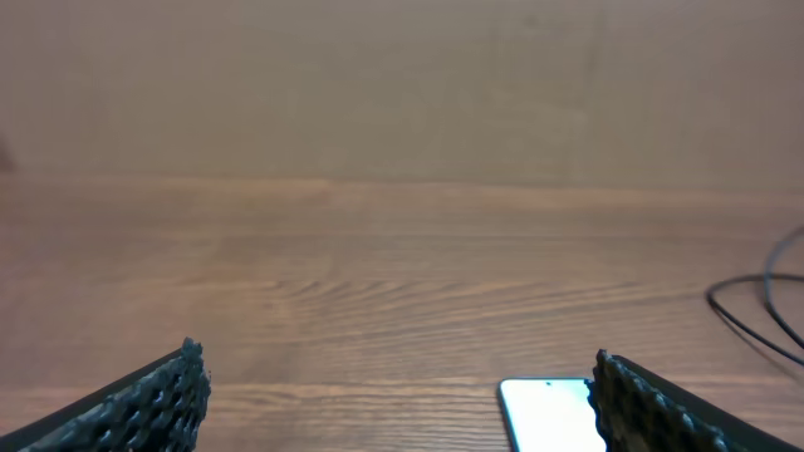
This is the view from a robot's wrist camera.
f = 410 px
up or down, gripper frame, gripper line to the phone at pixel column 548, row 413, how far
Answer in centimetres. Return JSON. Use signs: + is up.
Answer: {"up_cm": -16.2}
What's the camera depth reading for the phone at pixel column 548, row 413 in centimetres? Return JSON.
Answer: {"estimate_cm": 27.4}
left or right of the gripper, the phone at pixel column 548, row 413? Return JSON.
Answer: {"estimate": "right"}
